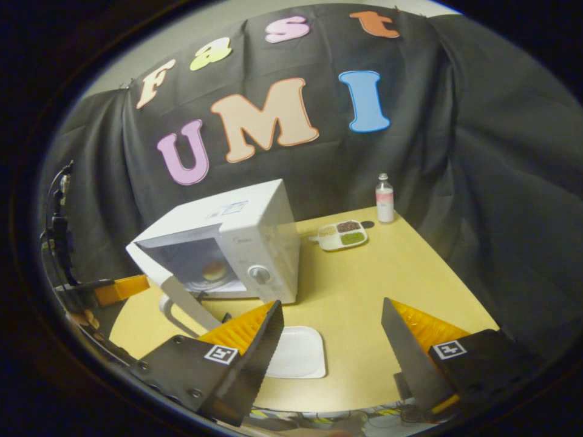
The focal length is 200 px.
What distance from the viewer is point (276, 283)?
37.8 centimetres

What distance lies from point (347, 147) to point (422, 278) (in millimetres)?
563

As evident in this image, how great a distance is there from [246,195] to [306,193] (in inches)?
13.22

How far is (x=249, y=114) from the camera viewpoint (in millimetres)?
621

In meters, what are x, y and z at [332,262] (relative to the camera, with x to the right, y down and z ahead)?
(0.112, 0.140, 0.521)

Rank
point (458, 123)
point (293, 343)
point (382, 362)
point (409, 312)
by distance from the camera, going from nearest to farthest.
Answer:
point (409, 312) < point (382, 362) < point (293, 343) < point (458, 123)

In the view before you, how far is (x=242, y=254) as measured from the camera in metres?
0.348

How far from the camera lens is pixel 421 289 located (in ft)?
1.072

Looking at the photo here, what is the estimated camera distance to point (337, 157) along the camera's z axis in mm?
684

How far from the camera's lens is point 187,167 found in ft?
2.434

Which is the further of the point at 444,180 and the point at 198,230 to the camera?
the point at 444,180

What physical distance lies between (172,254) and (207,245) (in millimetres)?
167

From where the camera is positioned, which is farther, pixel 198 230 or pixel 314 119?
pixel 314 119

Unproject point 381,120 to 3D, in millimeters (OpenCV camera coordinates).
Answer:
(317, -426, 587)

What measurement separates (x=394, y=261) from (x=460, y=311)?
236mm

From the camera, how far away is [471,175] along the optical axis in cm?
51.6

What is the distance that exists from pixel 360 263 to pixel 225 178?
624 millimetres

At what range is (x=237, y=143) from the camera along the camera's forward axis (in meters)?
0.682

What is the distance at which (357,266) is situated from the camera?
0.476 meters

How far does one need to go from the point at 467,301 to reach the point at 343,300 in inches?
11.08

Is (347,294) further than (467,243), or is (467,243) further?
(467,243)

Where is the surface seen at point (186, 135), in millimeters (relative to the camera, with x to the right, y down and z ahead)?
(-470, -394, 671)

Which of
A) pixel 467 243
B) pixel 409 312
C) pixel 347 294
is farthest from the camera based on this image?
pixel 467 243
